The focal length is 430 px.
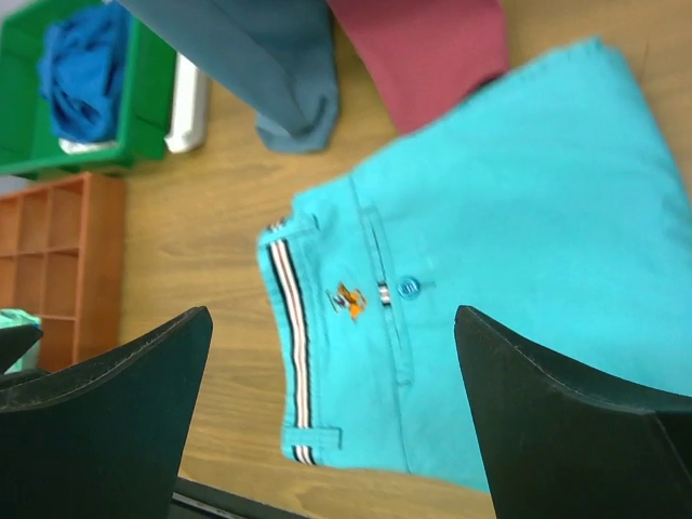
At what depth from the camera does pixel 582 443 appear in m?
0.068

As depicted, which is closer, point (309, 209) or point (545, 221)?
point (545, 221)

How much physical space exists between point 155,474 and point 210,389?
35.2 centimetres

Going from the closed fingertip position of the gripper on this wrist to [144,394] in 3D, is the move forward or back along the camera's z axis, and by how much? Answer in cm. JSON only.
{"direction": "back", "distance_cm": 4.8}

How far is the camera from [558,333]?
252 millimetres

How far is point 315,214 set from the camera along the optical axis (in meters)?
0.339

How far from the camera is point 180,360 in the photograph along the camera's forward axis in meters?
0.121

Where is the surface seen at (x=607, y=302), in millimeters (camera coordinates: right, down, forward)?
(147, 23, 240)

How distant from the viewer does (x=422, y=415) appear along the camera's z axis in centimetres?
28.7

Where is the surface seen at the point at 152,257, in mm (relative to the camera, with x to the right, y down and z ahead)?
(-233, -5, 503)

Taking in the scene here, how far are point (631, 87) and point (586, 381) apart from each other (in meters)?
0.241

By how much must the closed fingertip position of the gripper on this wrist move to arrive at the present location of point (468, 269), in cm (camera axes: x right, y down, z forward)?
(8.7, -1.4, 13.8)

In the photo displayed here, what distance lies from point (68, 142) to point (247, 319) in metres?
0.412

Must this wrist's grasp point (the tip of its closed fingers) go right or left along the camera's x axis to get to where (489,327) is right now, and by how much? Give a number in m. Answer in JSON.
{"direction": "right", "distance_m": 0.046}

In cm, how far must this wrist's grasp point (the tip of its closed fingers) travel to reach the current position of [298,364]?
20.3

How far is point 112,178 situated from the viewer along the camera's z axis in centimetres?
52.8

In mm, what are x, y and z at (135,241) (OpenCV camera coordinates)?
(-264, -25, 523)

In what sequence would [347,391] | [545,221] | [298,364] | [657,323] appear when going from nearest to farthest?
[657,323]
[545,221]
[347,391]
[298,364]

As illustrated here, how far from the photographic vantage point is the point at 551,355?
97 mm

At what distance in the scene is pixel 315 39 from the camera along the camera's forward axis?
371mm

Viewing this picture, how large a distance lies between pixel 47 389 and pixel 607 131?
28.5 cm

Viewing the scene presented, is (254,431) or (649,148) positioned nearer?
(649,148)

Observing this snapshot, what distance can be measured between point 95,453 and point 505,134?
27.2 centimetres

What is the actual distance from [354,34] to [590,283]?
0.774 feet

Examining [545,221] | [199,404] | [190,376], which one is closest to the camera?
[190,376]

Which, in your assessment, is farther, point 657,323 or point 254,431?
point 254,431

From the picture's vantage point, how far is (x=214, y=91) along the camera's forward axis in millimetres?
475
